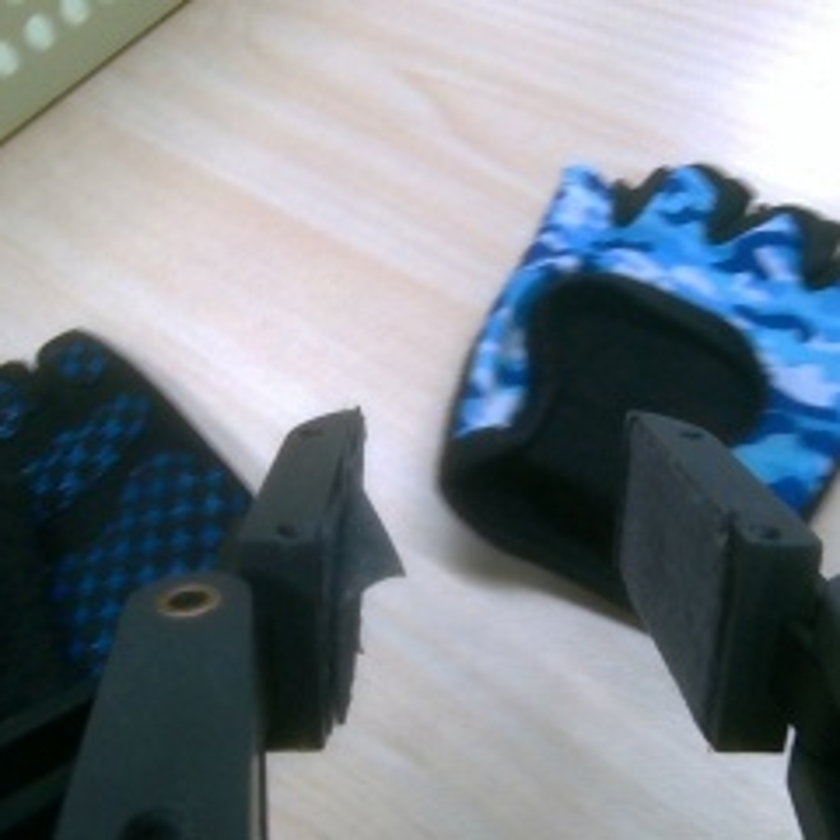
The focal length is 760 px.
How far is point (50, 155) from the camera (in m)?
0.244
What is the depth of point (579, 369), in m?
0.165
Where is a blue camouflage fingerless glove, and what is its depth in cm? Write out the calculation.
Pixel: (687, 306)
Edges: (495, 307), (837, 460)
Apparent size = sqrt((837 - 495)^2 + (460 - 307)^2) = 375 px
Actual size: about 7.7 cm
Depth = focal length * actual size / apparent size = 760 * 7.7 / 375 = 15.6 cm
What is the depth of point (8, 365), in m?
0.193
